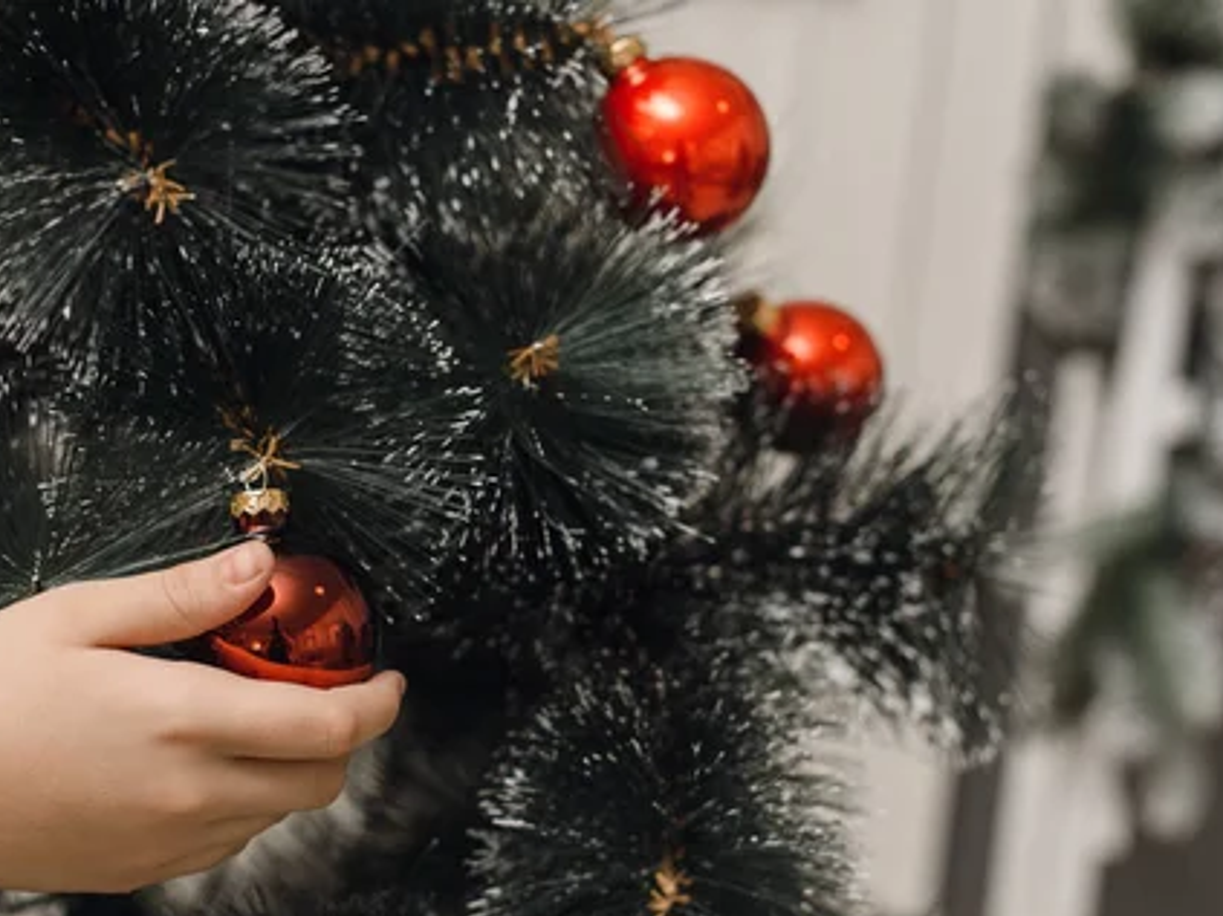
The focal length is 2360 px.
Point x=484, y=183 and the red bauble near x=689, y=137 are 6.5 cm apart.
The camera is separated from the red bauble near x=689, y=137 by 72.6 cm.
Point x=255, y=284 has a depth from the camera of 67.5 cm.
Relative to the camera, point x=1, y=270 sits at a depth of 67.8 cm.
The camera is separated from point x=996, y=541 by 77.9 cm.
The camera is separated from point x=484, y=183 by 73.4 cm.
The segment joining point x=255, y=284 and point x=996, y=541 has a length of 27.0 cm.
